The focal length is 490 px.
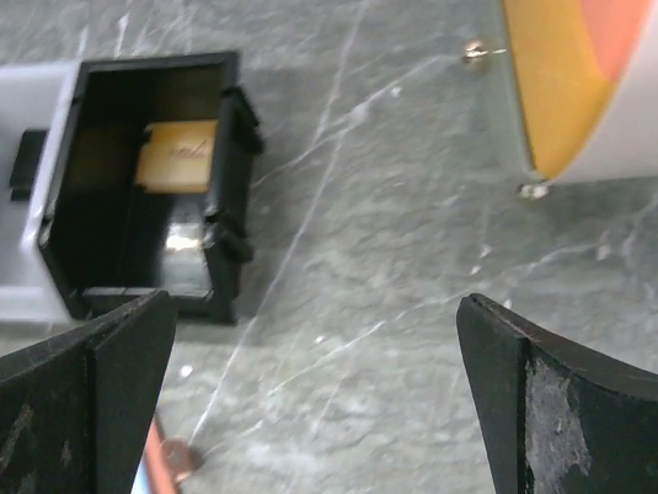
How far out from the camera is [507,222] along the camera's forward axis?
1.118ft

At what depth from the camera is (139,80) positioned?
351 millimetres

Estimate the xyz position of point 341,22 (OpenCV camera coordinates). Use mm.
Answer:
(11, -195, 418)

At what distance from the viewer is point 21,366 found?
93mm

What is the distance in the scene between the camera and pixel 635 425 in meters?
0.062

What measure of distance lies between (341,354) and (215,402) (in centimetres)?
9.3

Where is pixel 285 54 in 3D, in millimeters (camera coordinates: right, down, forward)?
(-37, -166, 417)

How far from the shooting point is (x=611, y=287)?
316 mm

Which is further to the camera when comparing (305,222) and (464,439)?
(305,222)

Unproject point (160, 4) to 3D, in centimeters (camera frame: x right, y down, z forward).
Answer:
(-16.1, -23.2, 45.9)

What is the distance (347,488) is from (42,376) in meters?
0.260

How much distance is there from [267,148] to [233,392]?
189 millimetres

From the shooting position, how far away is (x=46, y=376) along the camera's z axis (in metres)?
0.088

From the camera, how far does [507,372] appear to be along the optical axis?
0.108m

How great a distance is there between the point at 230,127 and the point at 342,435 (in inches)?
8.34

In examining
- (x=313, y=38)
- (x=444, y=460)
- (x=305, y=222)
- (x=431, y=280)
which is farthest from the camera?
(x=313, y=38)

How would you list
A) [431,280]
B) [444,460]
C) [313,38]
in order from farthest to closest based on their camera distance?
[313,38] → [431,280] → [444,460]

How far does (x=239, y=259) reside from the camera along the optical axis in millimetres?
334

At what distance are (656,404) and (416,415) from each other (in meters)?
0.269

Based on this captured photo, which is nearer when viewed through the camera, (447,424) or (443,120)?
(447,424)

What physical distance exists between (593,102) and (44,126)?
415mm

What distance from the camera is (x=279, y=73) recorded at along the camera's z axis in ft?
1.350

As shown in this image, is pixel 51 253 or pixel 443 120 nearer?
pixel 51 253
